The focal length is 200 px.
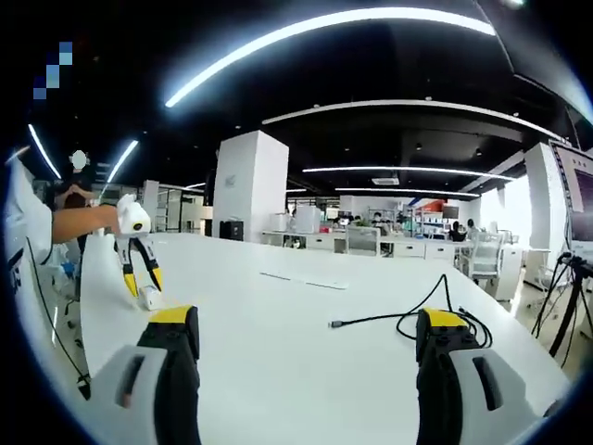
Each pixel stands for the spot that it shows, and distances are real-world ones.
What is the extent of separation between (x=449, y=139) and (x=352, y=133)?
2.116m

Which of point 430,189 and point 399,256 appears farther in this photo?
point 430,189

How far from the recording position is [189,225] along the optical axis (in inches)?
222.49

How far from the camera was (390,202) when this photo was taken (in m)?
5.342

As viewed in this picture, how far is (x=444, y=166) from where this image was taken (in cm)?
419.0

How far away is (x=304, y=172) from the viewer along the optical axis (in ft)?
17.875

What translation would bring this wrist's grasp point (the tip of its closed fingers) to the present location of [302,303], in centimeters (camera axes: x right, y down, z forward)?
(-2.1, 11.8, 28.8)

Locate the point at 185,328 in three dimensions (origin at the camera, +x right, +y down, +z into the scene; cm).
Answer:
(-5.9, 5.0, 7.3)

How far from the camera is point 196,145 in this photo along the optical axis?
3.818 meters

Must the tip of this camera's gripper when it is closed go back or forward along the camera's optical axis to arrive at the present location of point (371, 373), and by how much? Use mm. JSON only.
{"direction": "forward", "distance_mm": 56}

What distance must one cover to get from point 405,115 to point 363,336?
11.602ft

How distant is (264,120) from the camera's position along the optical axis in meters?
3.191

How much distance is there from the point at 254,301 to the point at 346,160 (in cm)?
505.8

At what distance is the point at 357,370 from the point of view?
0.633 ft

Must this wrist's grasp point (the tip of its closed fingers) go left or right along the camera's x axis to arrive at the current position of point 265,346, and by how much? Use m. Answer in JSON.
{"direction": "left", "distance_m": 0.072}

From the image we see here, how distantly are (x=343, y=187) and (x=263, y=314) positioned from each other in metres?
5.361

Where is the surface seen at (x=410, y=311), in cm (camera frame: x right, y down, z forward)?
(22.0, 18.0, 34.6)

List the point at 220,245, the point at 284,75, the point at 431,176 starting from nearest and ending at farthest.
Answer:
the point at 220,245
the point at 284,75
the point at 431,176

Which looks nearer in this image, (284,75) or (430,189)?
(284,75)

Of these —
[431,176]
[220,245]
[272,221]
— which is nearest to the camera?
[220,245]

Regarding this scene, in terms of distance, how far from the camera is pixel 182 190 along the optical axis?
594.2 centimetres

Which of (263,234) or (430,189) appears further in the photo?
(430,189)

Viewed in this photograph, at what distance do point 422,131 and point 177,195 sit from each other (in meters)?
7.426

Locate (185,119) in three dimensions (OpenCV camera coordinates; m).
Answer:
(-2.311, -2.041, 2.790)

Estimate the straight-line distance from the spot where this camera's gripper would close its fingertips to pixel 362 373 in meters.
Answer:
0.151

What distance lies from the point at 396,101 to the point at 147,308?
3.227m

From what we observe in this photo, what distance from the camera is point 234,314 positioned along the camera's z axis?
1.084 ft
